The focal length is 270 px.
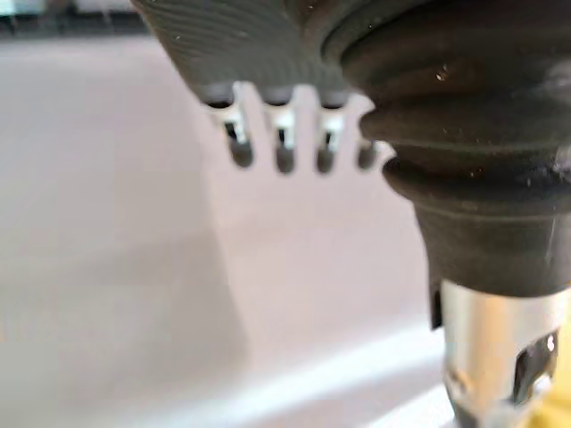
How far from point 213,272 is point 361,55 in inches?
20.88

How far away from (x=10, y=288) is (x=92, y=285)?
0.399 feet

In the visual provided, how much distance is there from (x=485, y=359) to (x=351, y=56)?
0.205m

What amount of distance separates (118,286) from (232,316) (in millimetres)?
221

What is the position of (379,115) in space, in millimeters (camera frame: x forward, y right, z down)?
(98, 31, -39)

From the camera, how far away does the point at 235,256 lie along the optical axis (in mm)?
562

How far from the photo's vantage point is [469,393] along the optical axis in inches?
7.51

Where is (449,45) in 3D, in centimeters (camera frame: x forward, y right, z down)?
(6.1, 3.6, -4.1)

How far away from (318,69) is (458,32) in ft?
0.177

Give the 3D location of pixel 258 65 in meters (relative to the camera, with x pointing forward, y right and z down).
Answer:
(0.092, -0.012, -0.054)

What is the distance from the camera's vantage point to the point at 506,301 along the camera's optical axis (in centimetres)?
16.1

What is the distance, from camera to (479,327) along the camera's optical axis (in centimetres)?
17.3

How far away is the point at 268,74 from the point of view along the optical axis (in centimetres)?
9.7

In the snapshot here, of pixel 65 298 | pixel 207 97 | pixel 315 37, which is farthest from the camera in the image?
pixel 65 298

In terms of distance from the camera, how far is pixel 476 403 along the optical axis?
0.626 ft

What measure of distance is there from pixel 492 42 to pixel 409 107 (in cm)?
2.8

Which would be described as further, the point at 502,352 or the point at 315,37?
the point at 502,352

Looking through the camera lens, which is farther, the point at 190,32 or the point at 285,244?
the point at 285,244

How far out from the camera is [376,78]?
0.257 feet

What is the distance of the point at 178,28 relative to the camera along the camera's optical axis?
75mm

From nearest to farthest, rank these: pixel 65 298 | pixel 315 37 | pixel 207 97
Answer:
pixel 315 37, pixel 207 97, pixel 65 298

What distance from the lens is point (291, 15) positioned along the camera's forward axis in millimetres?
72

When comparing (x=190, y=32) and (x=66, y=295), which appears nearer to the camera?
(x=190, y=32)
